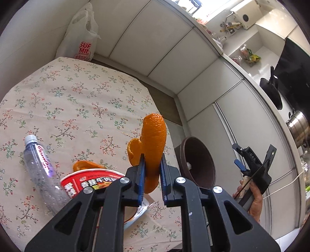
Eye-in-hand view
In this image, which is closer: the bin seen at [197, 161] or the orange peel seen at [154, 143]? The orange peel.
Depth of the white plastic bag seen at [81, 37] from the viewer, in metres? Around 0.474 metres.
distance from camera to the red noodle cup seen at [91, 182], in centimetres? Around 16.2 centimetres.
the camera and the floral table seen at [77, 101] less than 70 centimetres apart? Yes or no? Yes.
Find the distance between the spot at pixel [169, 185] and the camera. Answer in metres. Around 0.072 metres.
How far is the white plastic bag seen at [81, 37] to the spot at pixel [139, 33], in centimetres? Around 43.1 centimetres.
